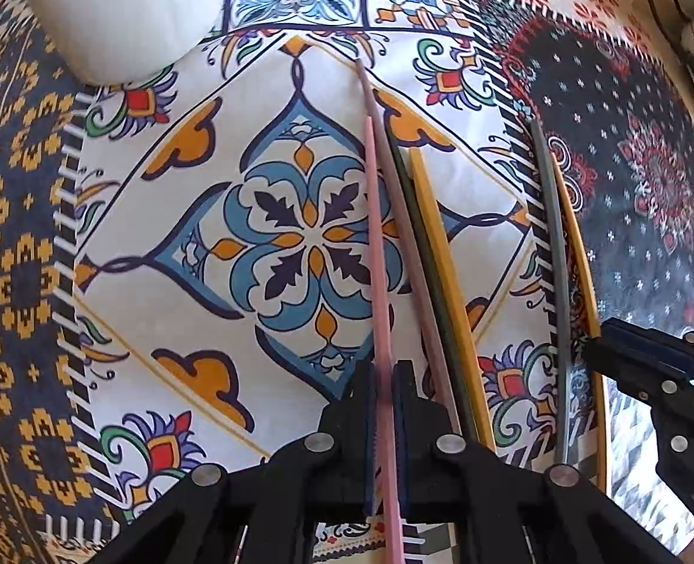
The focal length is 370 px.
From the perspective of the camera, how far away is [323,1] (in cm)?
14.3

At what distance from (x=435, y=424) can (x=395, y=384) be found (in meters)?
0.02

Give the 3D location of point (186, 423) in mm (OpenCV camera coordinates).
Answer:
(-58, 50, 115)

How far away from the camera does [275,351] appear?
12.3 cm

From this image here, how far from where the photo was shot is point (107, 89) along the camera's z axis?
4.81 inches

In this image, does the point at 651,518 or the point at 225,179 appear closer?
the point at 225,179

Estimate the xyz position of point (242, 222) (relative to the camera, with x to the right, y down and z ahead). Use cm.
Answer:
(-3.8, -2.1, 12.7)

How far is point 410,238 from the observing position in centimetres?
13.4

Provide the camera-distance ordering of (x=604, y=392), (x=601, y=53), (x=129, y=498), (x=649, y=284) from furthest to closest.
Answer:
(x=601, y=53) → (x=649, y=284) → (x=604, y=392) → (x=129, y=498)

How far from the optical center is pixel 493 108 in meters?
0.15

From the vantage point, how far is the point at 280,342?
0.407ft

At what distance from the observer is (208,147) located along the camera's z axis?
0.13 m

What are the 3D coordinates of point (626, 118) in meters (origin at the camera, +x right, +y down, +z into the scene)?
(0.187, -0.113, 0.175)

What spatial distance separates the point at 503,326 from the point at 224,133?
0.14 meters

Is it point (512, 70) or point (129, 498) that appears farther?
point (512, 70)

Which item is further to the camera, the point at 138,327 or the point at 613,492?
the point at 613,492

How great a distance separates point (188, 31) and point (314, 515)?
174 mm

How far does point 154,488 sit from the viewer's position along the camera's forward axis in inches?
4.27

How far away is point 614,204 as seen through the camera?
161 millimetres

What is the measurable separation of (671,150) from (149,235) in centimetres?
33.8

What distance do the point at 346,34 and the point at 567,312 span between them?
0.17m

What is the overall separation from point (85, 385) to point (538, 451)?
192 millimetres

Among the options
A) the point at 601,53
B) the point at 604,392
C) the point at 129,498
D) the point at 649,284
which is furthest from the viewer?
the point at 601,53
